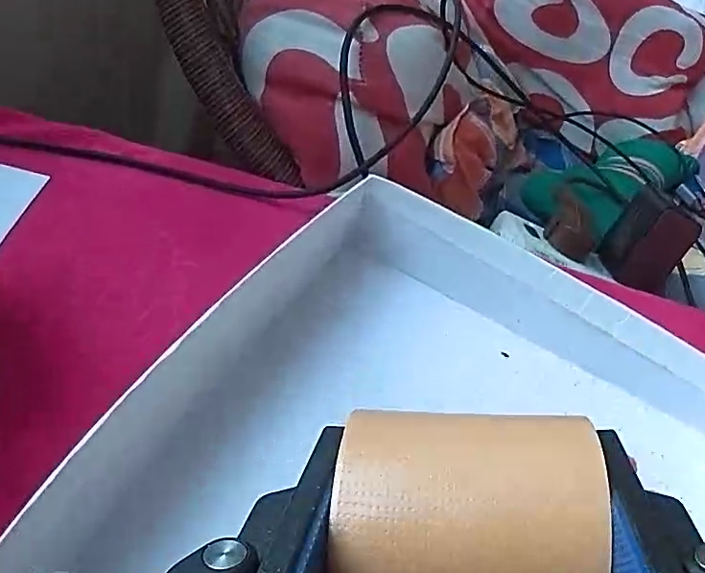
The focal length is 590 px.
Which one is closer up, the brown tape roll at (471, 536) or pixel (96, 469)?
brown tape roll at (471, 536)
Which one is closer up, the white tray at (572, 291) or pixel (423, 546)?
pixel (423, 546)
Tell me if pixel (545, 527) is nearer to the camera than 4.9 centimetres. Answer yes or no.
no
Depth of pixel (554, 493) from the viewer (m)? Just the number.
0.088
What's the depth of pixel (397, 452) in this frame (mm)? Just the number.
99
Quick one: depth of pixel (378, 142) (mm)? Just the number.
326
